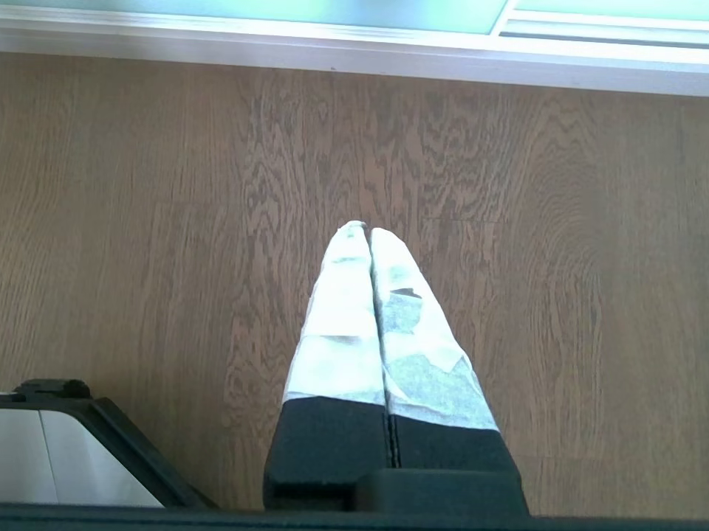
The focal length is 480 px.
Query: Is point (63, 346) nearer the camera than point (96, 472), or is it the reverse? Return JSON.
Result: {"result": "point (96, 472)"}
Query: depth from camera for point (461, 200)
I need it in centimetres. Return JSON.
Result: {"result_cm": 72.9}
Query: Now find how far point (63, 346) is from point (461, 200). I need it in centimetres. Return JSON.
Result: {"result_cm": 61.9}
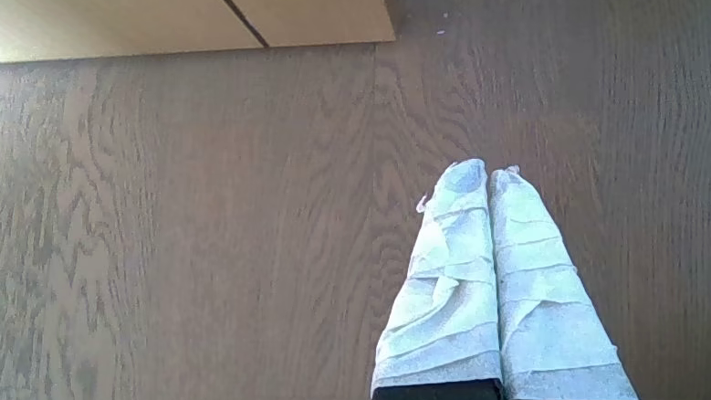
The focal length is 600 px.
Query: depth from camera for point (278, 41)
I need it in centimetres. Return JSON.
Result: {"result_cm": 73.1}
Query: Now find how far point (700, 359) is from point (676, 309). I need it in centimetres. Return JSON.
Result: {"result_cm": 5.9}
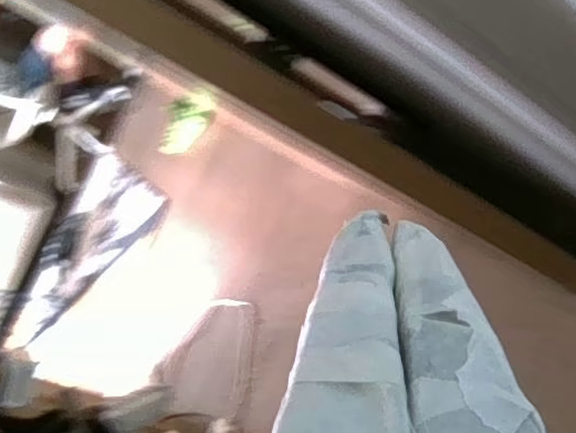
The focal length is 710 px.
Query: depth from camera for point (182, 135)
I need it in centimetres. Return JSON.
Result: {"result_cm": 306.3}
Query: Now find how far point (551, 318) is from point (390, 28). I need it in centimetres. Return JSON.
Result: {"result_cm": 54.5}
